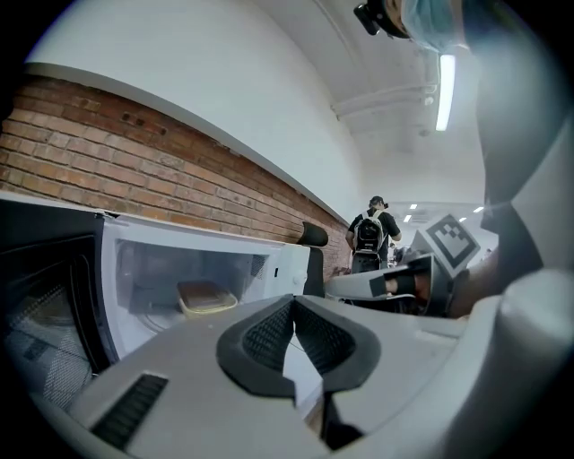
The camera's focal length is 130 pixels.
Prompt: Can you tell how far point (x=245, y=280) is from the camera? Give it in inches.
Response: 13.8 inches

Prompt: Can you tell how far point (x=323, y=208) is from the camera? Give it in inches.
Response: 55.0 inches

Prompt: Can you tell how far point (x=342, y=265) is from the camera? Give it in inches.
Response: 87.5 inches

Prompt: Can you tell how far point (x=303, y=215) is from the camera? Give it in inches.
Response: 47.9 inches

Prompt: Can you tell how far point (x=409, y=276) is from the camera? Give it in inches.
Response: 4.4 inches

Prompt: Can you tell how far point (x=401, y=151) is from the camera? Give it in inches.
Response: 76.6 inches

